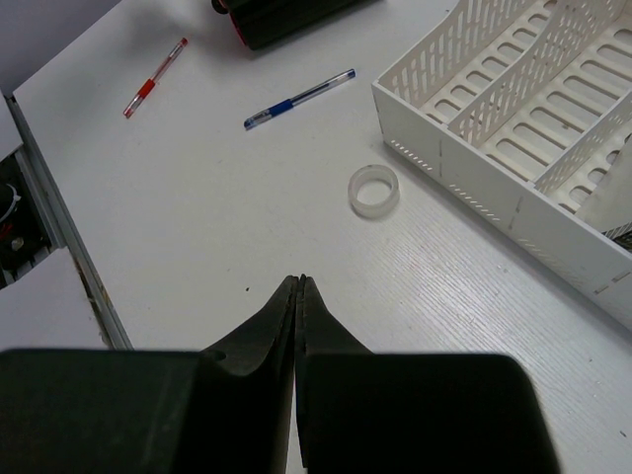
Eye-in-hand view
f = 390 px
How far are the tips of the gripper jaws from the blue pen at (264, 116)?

38.1 cm

